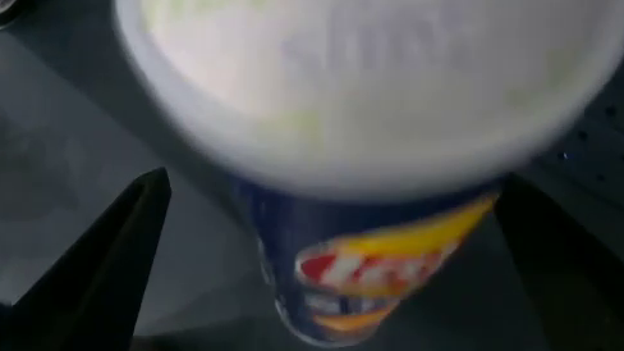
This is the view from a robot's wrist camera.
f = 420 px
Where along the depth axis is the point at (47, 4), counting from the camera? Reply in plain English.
The depth at the point at (47, 4) is 35 cm.

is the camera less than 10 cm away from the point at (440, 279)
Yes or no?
no

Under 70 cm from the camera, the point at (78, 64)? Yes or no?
yes

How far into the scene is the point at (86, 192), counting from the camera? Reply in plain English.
From the lens, the point at (86, 192) is about 26 cm away.

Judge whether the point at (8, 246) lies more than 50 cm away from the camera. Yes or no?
no

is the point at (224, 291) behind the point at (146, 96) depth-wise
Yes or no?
no

